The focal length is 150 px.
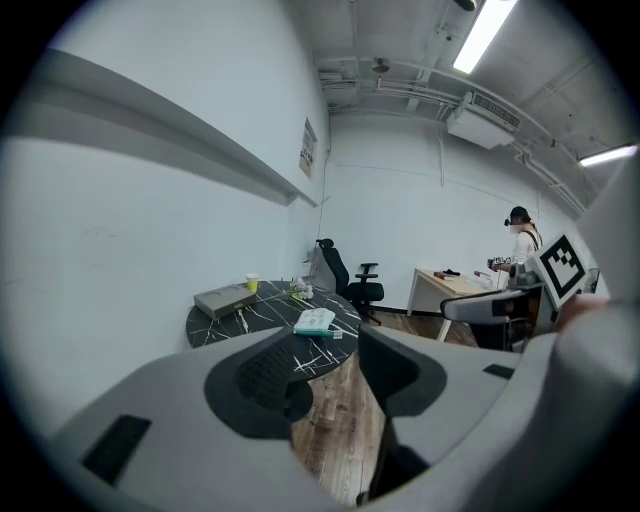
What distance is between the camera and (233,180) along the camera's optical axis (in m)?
0.757

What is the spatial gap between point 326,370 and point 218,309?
0.465m

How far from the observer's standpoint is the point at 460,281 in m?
1.413

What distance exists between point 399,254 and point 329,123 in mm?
2279

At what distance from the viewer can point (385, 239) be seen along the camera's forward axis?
2.053 metres

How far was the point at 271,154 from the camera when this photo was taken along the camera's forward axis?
32.28 inches

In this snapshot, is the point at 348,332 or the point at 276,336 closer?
the point at 276,336

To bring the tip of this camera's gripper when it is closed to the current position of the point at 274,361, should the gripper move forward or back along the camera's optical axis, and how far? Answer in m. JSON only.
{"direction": "back", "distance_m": 0.040}

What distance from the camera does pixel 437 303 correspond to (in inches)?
79.08

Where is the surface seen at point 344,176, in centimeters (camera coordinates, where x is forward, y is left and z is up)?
(204.1, -30.8, 113.7)

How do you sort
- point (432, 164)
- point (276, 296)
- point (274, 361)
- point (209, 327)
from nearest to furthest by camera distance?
point (274, 361)
point (209, 327)
point (276, 296)
point (432, 164)

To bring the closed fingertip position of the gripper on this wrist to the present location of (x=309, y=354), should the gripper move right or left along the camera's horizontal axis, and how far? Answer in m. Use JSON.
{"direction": "left", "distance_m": 0.052}

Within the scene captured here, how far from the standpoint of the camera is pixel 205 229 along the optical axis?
2.082 feet

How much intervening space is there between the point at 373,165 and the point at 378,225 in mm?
886

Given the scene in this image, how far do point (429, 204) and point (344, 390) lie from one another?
2417 mm

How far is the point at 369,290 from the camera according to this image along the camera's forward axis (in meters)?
1.737

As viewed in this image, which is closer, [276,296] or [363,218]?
[276,296]

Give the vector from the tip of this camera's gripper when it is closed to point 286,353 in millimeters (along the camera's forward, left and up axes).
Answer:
(-29, 30, -7)

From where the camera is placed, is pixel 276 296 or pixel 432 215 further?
pixel 432 215

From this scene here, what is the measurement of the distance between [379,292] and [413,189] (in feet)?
5.019

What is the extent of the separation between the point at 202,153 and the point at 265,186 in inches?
22.68

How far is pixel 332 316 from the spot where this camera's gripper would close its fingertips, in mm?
542

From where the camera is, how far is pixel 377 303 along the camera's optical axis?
219.9cm

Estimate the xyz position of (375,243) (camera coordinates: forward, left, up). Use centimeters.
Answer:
(208.9, -74.6, 15.9)

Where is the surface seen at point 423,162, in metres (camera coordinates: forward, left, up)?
(1.787, -1.480, 1.364)

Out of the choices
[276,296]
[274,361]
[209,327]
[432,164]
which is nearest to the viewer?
[274,361]

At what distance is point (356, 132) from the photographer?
1.902 m
